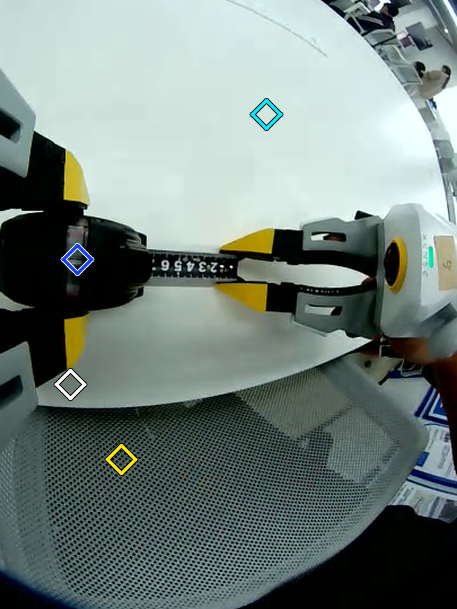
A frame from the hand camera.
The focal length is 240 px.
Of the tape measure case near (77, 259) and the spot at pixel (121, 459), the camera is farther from the spot at pixel (121, 459).
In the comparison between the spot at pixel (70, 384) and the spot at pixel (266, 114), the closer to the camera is the spot at pixel (70, 384).
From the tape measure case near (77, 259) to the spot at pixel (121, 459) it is 185 millimetres.
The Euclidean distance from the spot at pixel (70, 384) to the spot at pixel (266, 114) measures 344 millimetres.
